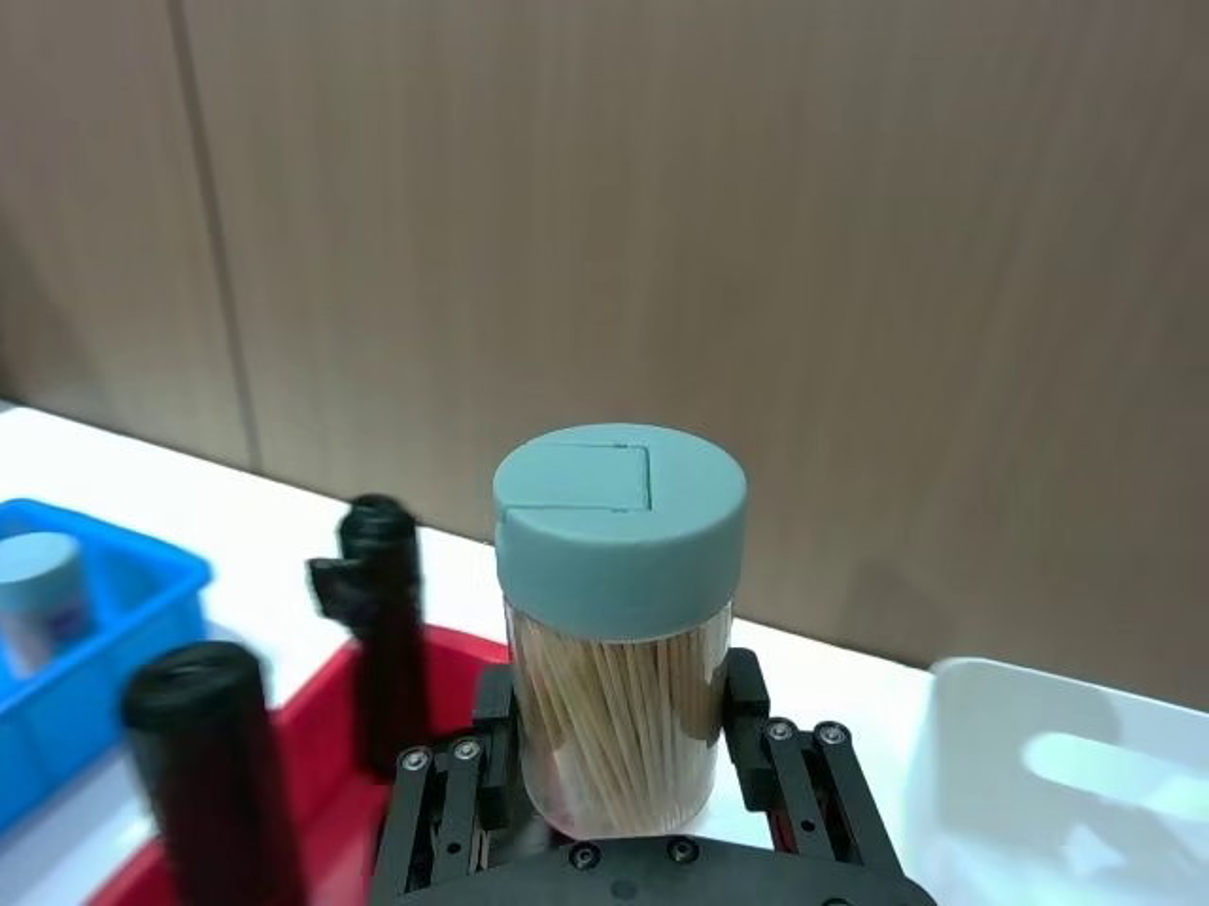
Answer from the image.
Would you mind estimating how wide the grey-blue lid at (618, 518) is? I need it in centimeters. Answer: For the grey-blue lid at (618, 518), the width is 4.2 cm.
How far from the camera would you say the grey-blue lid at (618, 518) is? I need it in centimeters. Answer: The grey-blue lid at (618, 518) sits 11.9 cm from the camera.
